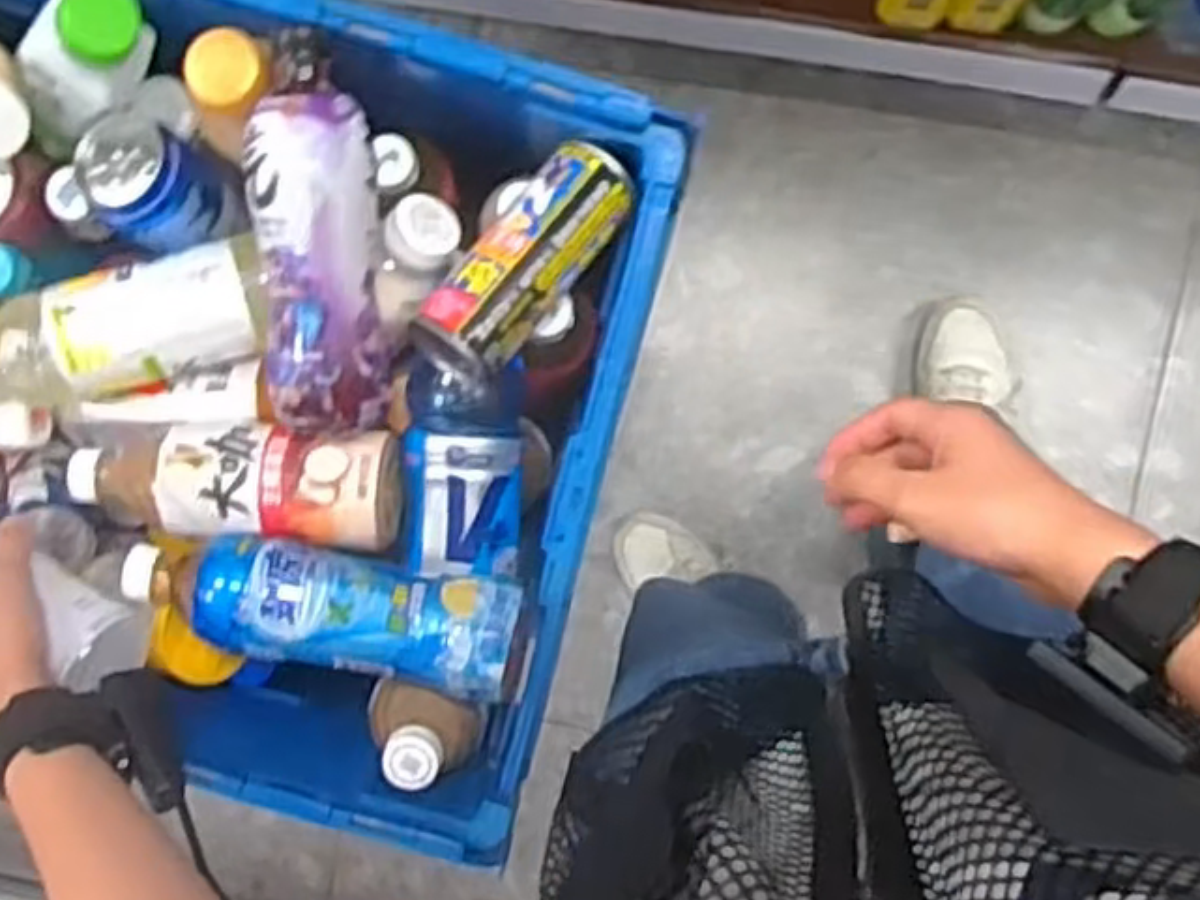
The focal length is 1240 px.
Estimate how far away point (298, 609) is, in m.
0.65
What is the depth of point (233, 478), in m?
0.69
